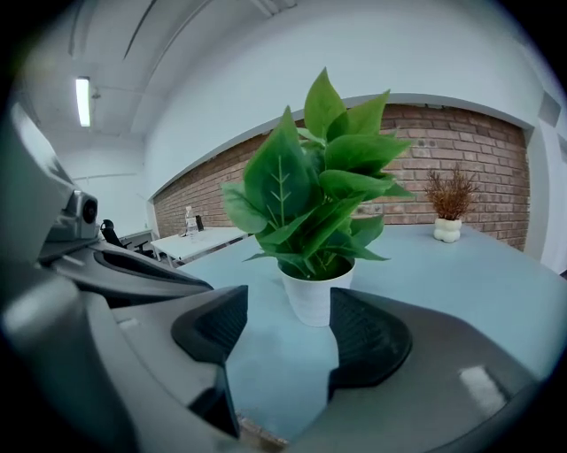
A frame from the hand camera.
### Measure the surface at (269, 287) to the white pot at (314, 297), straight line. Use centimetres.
That's roughly 15.2cm.

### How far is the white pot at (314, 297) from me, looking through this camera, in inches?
Roughly 5.6in from the viewpoint.

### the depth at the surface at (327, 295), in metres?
Around 0.139m.

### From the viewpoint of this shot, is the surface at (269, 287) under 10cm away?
no

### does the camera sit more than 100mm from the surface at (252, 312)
yes

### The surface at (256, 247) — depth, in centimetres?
Its depth is about 53.8cm.

